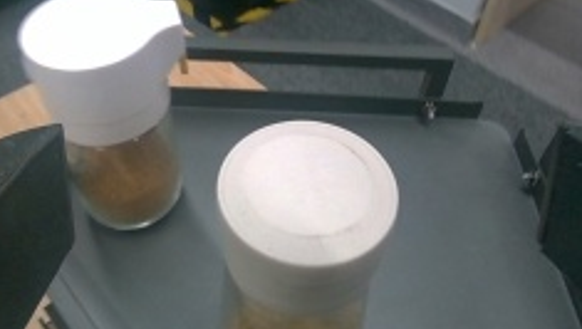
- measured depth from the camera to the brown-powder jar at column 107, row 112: 9.4 in
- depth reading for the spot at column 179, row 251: 12.7 in
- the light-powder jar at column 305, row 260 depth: 6.5 in
